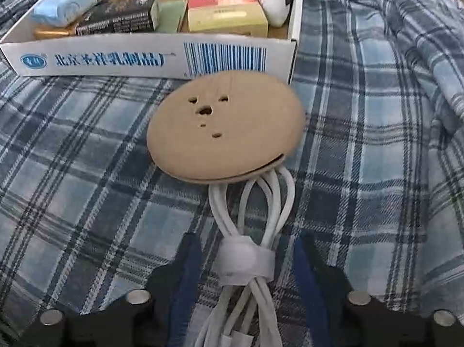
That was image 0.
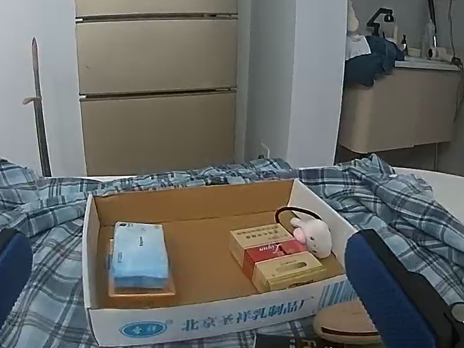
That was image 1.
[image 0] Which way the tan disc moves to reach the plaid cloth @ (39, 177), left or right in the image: left.
